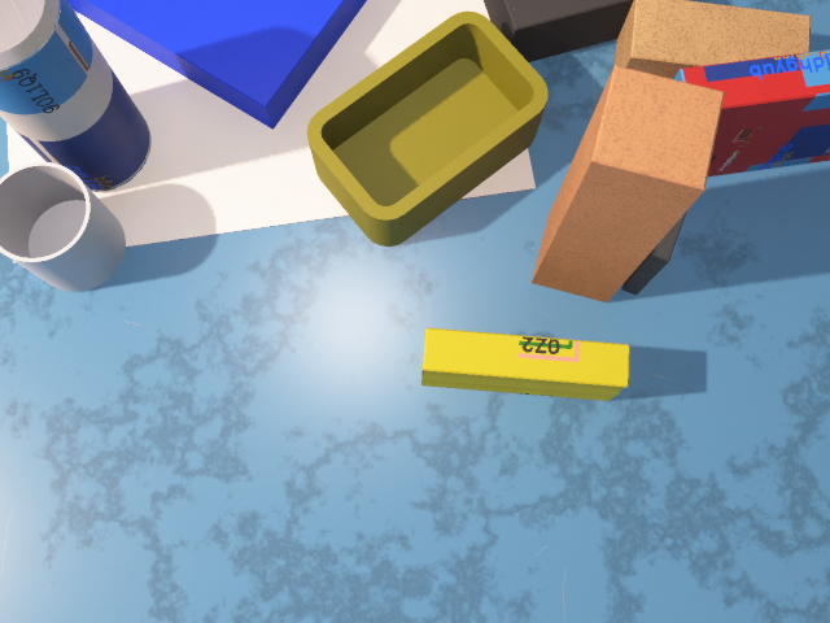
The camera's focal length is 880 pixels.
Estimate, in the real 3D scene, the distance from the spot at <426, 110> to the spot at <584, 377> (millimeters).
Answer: 169
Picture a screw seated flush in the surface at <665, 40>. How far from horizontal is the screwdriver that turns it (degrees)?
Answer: 90
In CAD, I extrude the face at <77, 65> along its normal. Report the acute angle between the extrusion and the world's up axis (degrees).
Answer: 90
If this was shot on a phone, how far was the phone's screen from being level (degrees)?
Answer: 14
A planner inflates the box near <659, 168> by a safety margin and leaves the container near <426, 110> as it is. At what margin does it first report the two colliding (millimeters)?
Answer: 36
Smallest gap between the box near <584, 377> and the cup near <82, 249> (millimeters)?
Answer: 162
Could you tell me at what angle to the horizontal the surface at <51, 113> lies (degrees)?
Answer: 90
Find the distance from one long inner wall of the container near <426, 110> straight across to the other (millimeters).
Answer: 54
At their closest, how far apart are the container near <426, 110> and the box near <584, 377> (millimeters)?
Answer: 55
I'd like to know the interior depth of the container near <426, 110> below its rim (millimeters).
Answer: 34
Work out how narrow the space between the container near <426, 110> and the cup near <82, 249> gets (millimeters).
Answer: 104
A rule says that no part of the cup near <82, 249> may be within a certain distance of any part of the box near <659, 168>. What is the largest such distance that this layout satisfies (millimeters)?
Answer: 211
